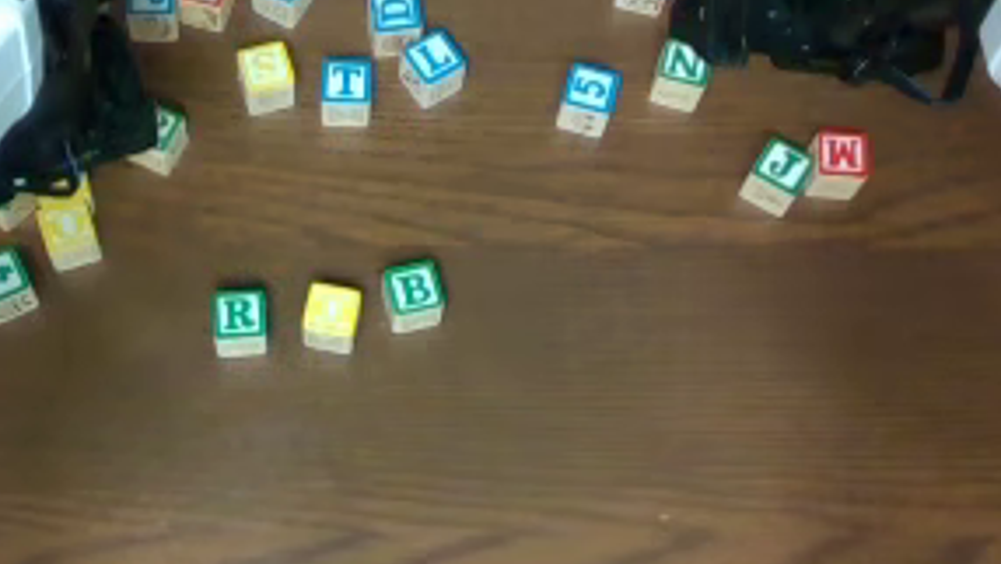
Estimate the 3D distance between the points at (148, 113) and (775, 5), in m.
0.300
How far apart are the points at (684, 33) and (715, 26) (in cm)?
5.7
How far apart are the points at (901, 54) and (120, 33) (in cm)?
36.9
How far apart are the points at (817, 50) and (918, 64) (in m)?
0.052
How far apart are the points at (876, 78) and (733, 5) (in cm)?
7.7
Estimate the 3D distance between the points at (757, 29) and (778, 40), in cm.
1.1
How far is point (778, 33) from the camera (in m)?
0.695
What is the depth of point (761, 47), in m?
0.692
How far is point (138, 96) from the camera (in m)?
0.791
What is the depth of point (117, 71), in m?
0.793
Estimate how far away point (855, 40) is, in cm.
68.1
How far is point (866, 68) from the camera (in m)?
0.714
